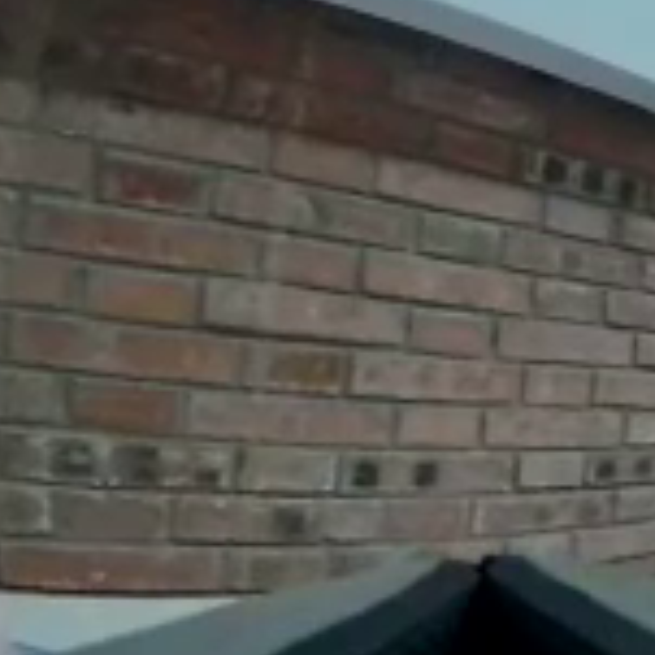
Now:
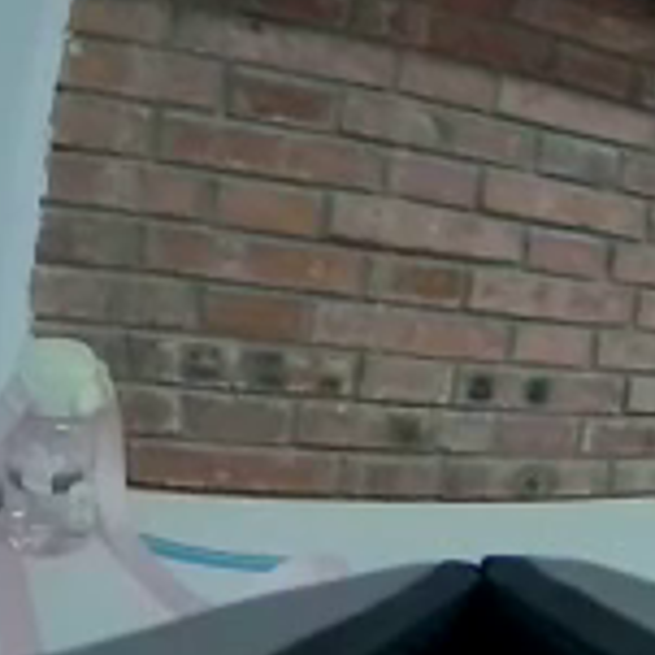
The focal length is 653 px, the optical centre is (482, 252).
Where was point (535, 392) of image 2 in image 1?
[423, 475]
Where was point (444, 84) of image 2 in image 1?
[322, 166]
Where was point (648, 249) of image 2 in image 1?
[533, 324]
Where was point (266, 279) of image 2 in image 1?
[138, 370]
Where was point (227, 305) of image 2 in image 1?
[97, 398]
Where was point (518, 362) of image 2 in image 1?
[404, 445]
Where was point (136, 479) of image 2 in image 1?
[7, 582]
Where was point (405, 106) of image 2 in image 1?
[281, 188]
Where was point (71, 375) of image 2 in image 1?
out of view
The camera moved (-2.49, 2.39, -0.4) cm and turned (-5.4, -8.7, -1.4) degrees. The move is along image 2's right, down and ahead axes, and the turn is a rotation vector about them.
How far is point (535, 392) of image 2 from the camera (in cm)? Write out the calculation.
In image 1: (423, 475)
Lens distortion: too large to triangulate
Estimated depth ≈ 82.8 cm
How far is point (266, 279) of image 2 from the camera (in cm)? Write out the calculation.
In image 1: (138, 370)
Lens distortion: too large to triangulate
Estimated depth ≈ 69.7 cm
